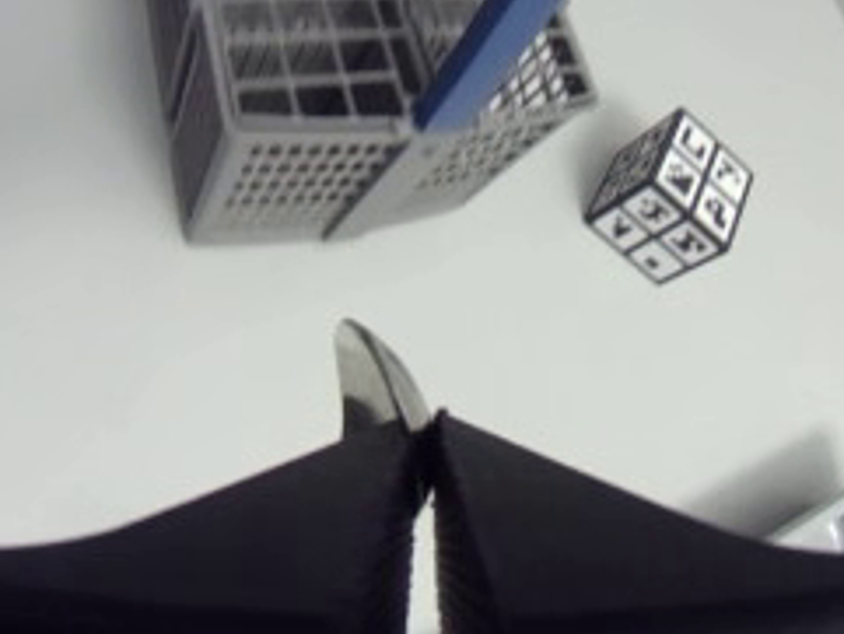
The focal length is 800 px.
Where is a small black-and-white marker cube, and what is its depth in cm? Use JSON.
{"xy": [674, 197], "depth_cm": 39.1}
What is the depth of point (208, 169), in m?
0.28
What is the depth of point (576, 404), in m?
0.40
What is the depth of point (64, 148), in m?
0.33
